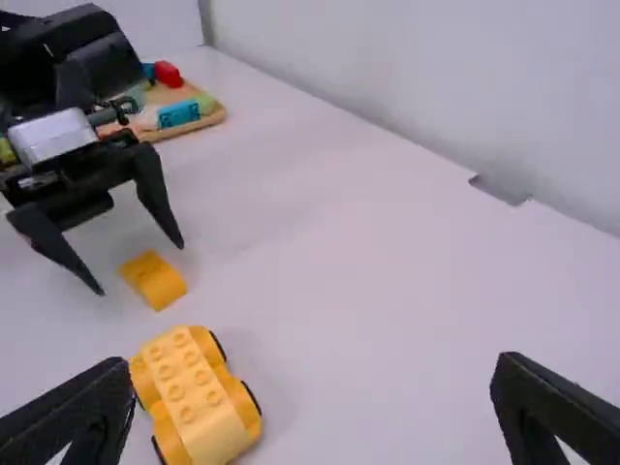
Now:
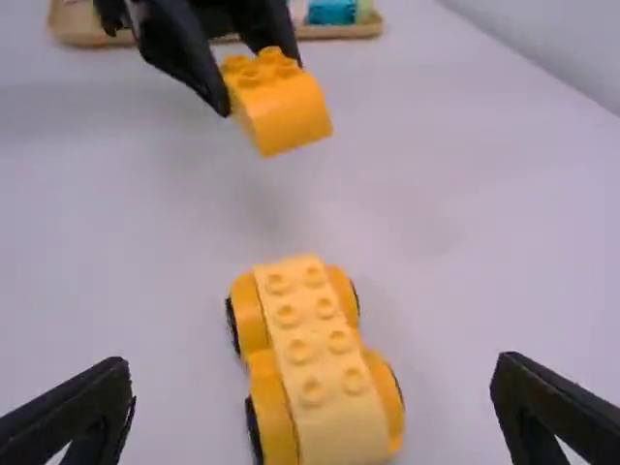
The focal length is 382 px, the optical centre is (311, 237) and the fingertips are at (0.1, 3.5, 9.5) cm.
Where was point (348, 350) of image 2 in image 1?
[209, 380]
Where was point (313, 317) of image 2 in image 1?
[182, 367]
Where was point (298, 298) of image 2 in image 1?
[171, 358]
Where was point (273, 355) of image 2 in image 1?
[162, 401]
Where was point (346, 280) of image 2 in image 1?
[207, 333]
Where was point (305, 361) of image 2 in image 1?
[179, 396]
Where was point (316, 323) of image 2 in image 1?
[185, 370]
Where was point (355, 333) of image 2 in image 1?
[215, 368]
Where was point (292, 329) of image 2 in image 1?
[169, 380]
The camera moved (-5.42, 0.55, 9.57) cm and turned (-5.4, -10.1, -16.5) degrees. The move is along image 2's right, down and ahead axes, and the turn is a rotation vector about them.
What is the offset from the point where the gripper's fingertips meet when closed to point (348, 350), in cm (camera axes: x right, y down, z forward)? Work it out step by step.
In image 1: (209, 380)
Lens distortion: small
Corrected for the turn = (209, 380) rotated by (5.4, 10.1, 16.5) degrees = (251, 313)
Parallax in x = 251 - 348 = -97 px
Pixels from centre = 251 - 311 = -60 px
Depth = (focal length * move right - pixels from centre * move ahead) / parallax = (382 * (-5.42) - (-60) * 9.57) / (-97) = (-2070.44 - (-574.2)) / (-97) = -1496.24 / (-97) = 15.4 cm
Right of the camera = (x - centre x) * depth / focal length = (348 - 311) * 15.4 / 382 = 1.5 cm
Down from the camera = (y - centre y) * depth / focal length = (350 - 237) * 15.4 / 382 = 4.6 cm
Offset = (right, down, depth) - fingertips = (1.5, 4.6, 15.4) - (0.1, 3.5, 9.5) = (1.4, 1.1, 5.9) cm
Would closing now pinch that exact spot? no
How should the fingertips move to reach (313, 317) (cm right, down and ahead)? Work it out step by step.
In image 1: (182, 367)
Lens distortion: small
Corrected for the turn = (182, 367) rotated by (5.4, 10.1, 16.5) degrees = (231, 294)
Parallax in x = 231 - 313 = -82 px
Pixels from centre = 231 - 311 = -80 px
Depth = (focal length * move right - pixels from centre * move ahead) / parallax = (382 * (-5.42) - (-80) * 9.57) / (-82) = (-2070.44 - (-765.6)) / (-82) = -1304.84 / (-82) = 15.9 cm
Right of the camera = (x - centre x) * depth / focal length = (313 - 311) * 15.9 / 382 = 0.1 cm
Down from the camera = (y - centre y) * depth / focal length = (317 - 237) * 15.9 / 382 = 3.3 cm
Offset = (right, down, depth) - fingertips = (0.1, 3.3, 15.9) - (0.1, 3.5, 9.5) = (0.0, -0.2, 6.4) cm
Would closing now pinch that exact spot? no
